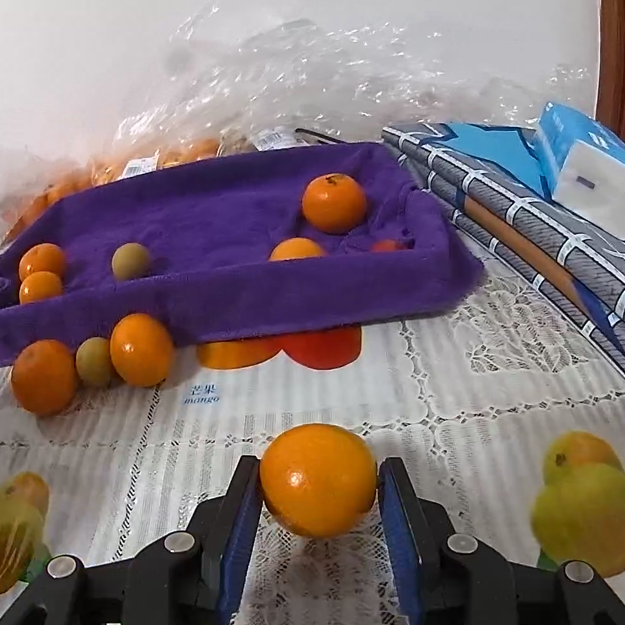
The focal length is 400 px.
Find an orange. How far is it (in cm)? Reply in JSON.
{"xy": [318, 488], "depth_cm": 10.0}
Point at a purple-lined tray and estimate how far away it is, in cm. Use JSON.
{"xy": [210, 297], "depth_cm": 18.0}
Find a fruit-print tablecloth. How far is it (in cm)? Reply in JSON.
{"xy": [475, 380], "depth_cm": 16.6}
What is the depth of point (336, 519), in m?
0.101
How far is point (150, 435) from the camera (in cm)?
15.9
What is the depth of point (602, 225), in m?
0.225
